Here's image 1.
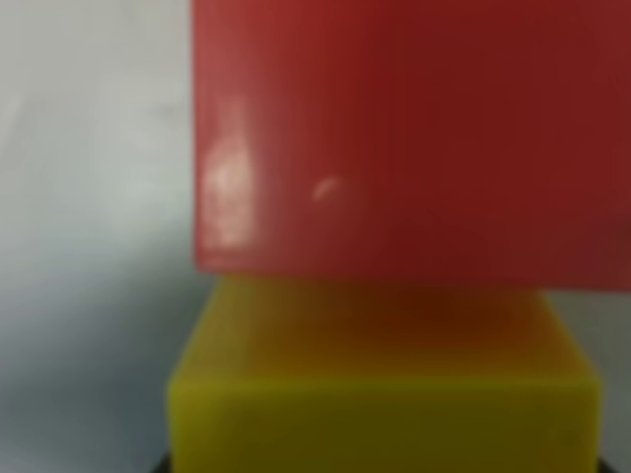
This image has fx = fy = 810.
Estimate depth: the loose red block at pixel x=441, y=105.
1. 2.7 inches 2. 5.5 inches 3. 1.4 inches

1

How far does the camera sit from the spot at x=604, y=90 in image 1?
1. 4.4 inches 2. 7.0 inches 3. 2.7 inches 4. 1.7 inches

3

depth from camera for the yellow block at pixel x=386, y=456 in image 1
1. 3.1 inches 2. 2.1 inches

1

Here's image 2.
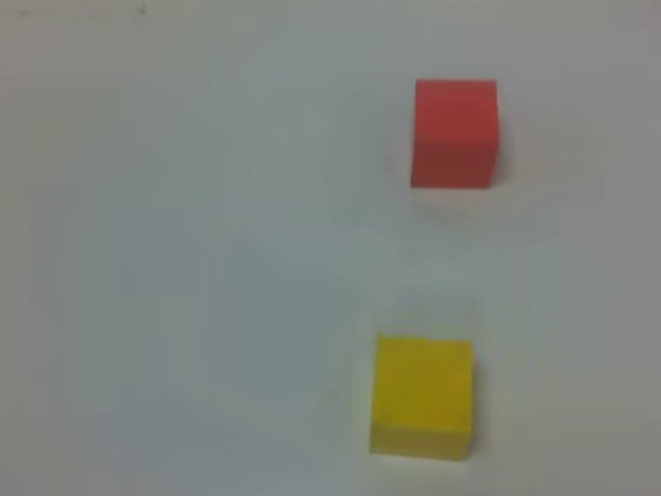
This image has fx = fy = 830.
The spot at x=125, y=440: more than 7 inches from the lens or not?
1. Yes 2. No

1

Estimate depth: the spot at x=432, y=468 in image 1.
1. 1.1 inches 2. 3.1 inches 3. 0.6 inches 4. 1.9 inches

2

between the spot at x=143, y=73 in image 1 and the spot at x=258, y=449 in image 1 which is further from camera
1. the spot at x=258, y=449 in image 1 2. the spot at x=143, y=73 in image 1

2

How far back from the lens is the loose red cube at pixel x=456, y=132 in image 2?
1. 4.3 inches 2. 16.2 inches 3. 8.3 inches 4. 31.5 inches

2

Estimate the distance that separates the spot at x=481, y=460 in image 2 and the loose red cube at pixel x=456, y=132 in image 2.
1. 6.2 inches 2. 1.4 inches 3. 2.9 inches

1

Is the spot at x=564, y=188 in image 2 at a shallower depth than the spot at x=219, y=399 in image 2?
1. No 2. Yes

1

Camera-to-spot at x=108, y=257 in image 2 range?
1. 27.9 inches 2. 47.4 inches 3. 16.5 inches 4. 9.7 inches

3

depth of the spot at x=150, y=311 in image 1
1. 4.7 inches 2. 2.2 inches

1

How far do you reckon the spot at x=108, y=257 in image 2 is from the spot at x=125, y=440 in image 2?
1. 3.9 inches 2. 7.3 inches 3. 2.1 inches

1

